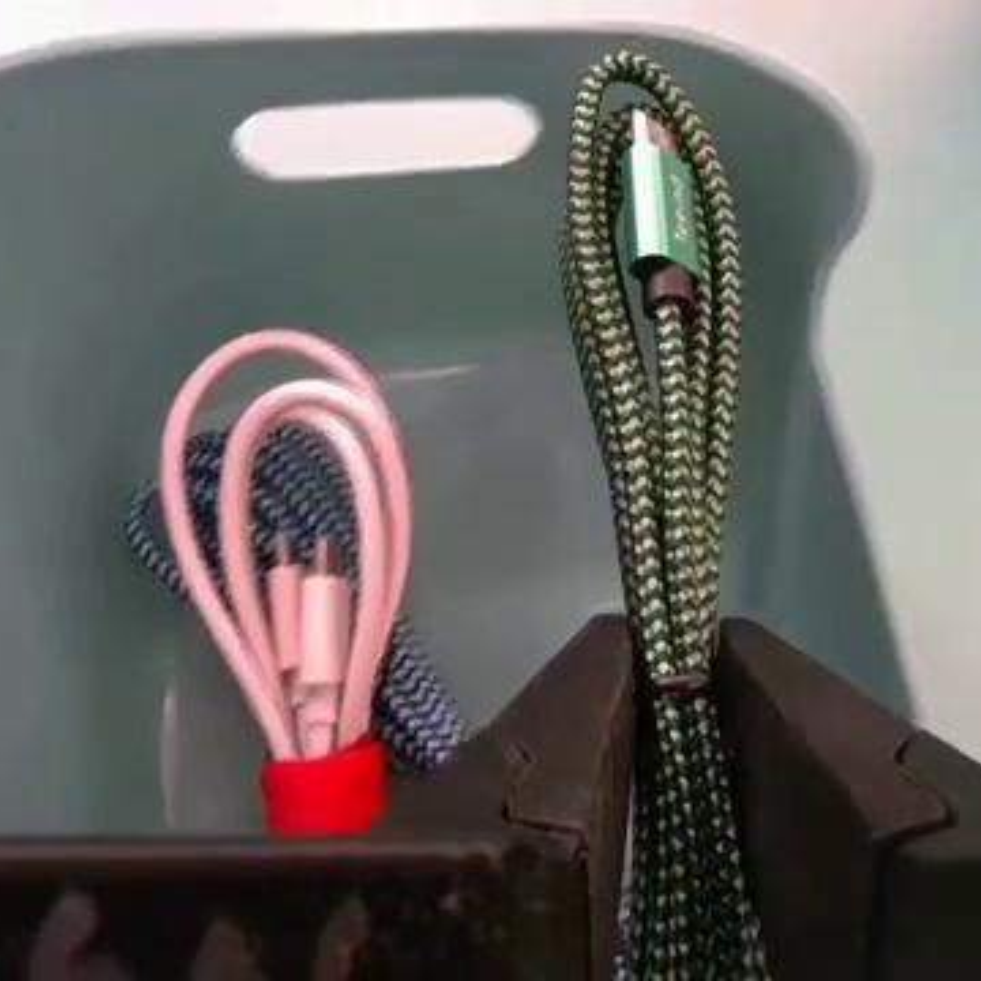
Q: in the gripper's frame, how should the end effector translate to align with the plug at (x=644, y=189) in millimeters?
left 4, then up 54
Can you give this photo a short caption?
Coiled charging cables and a grey bin
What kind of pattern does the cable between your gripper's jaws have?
It has a braided zigzag pattern in dark and pale greenish tones.
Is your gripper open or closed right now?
Closed around something
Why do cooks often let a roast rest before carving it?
Resting helps the meat hold on to its juices when it is cut.
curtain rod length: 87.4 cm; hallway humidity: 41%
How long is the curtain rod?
The curtain rod is 87.4 cm long.
